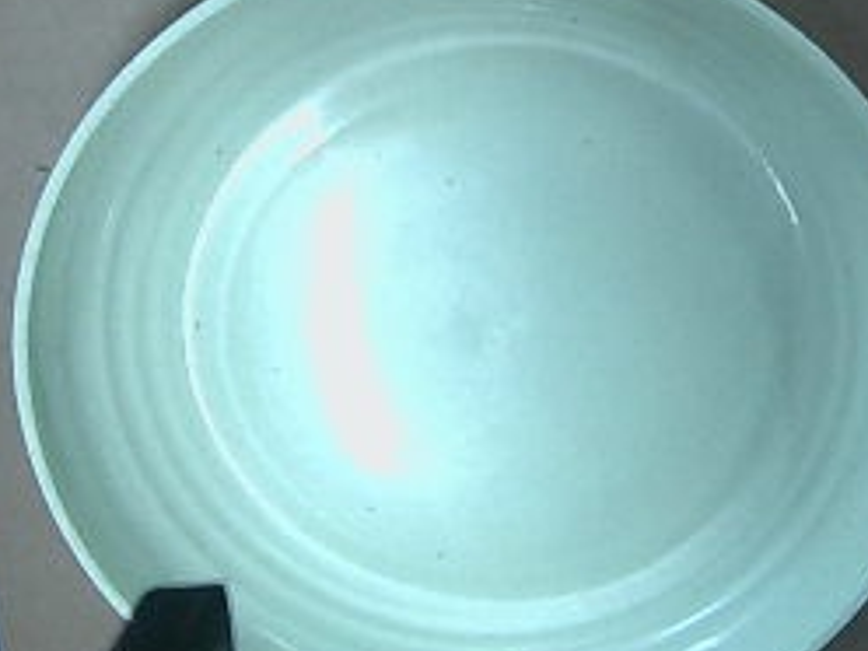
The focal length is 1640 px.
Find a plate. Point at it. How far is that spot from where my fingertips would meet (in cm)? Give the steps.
Where the fingertips would meet: at (722, 621), depth ≈ 15.9 cm
Plate: at (488, 288), depth ≈ 35.7 cm
Ahead = object depth − fingertip depth = 35.7 − 15.9 = 19.8 cm
Right of the fingertips ≈ -3.7 cm
Down from the fingertips ≈ -2.5 cm
Distance = √(ahead² + right² + down²) = √(19.8² + (-3.7)² + (-2.5)²) = 20.3 cm
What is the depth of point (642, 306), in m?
0.360
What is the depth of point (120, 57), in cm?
34.1
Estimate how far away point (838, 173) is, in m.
0.340
